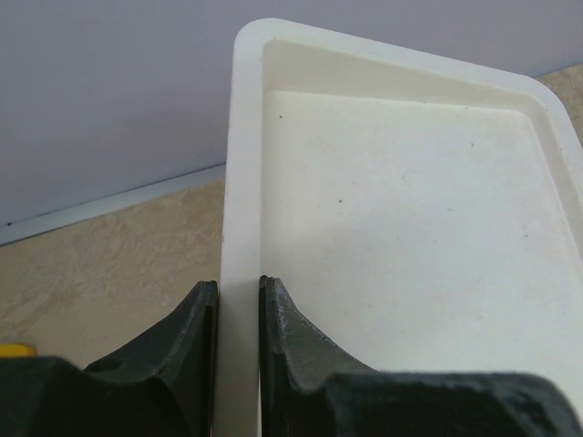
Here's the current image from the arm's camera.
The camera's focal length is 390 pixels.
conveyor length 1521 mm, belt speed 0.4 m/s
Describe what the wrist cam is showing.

Black gripper fingers are straddling the rim of a white, round-cornered tub or tray on a tan surface, with a plain greyish wall behind.

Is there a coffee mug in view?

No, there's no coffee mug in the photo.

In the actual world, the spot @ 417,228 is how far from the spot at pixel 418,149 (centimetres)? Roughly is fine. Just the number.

5

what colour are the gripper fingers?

Black

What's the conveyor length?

1521 mm

